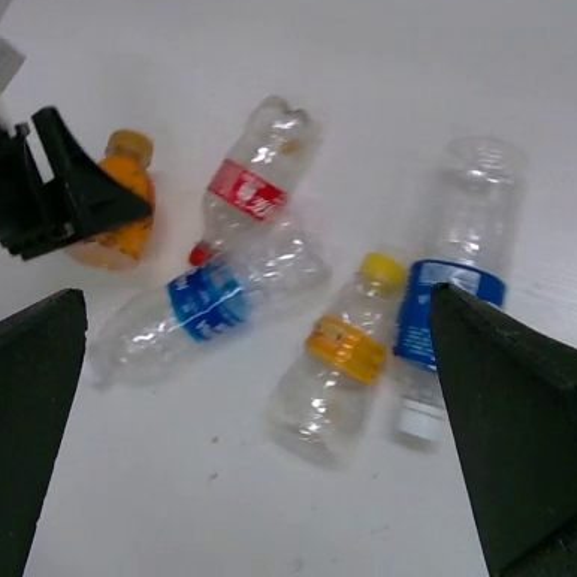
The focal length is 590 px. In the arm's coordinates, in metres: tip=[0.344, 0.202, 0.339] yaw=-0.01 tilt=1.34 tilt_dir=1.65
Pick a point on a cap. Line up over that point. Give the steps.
Cap: pixel (419, 420)
Where the gripper would land: (422, 422)
Gap right in the image ~ -0.002 m
Gap up in the image ~ 0.002 m
Image right, in the arm's axes = (cos(yaw), sin(yaw)) = (cos(-0.01), sin(-0.01)) = (1.000, -0.010)
Image up, in the arm's axes = (-sin(yaw), cos(yaw)) = (0.010, 1.000)
Move = gap right * image right + gap up * image up = -0.002 * (1.000, -0.010) + 0.002 * (0.010, 1.000) = (-0.002, 0.002) m
Target = tip + move = (0.344, 0.202) + (-0.002, 0.002) = (0.342, 0.204) m
Distance to move = sqrt((-0.002)**2 + 0.002**2) = 0.003 m
Already lined up (within 0.02 m)? 0.003 < 0.02, so yes
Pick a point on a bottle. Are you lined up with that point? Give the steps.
Bottle: pixel (266, 162)
Where the gripper would land: (422, 422)
Gap right in the image ~ -0.100 m
Gap up in the image ~ 0.205 m
Image right, in the arm's axes = (cos(yaw), sin(yaw)) = (cos(-0.01), sin(-0.01)) = (1.000, -0.010)
Image up, in the arm's axes = (-sin(yaw), cos(yaw)) = (0.010, 1.000)
Move = gap right * image right + gap up * image up = -0.100 * (1.000, -0.010) + 0.205 * (0.010, 1.000) = (-0.098, 0.206) m
Target = tip + move = (0.344, 0.202) + (-0.098, 0.206) = (0.246, 0.408) m
Distance to move = sqrt((-0.098)**2 + 0.206**2) = 0.228 m
Lined up (within 0.02 m)? 0.228 >= 0.02, so no
